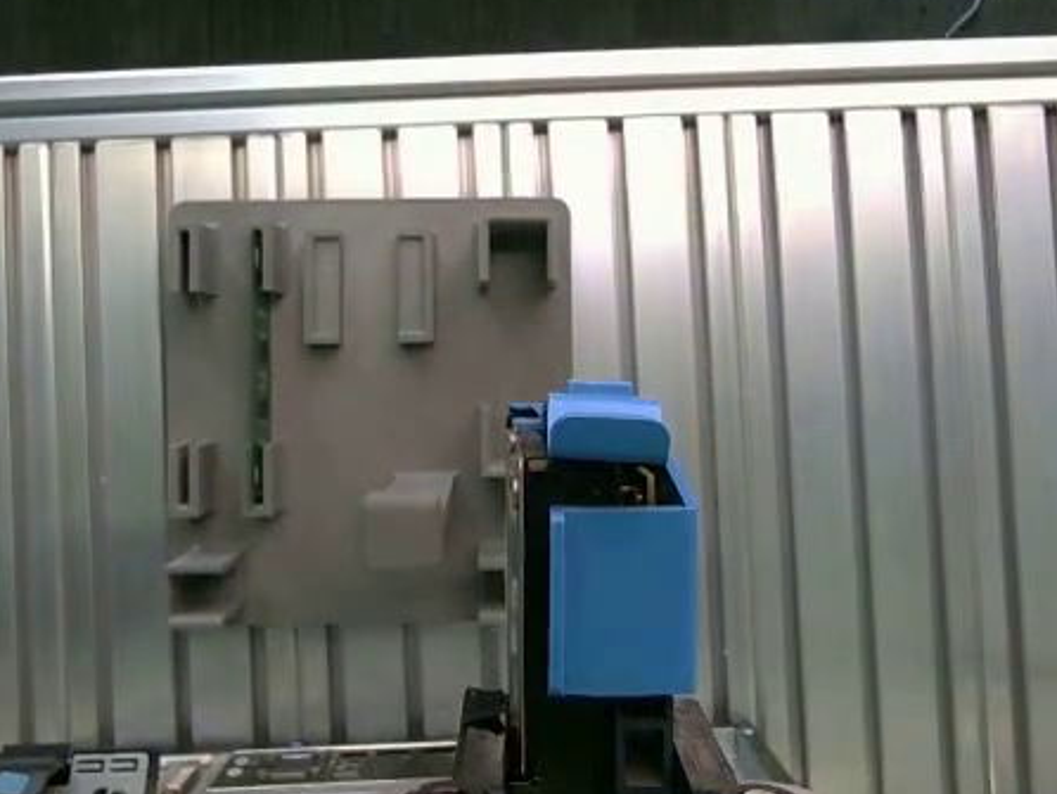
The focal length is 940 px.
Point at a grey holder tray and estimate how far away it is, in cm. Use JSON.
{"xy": [351, 342], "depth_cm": 47.7}
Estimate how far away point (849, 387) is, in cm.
49.6
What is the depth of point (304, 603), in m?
0.475
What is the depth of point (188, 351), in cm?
47.7
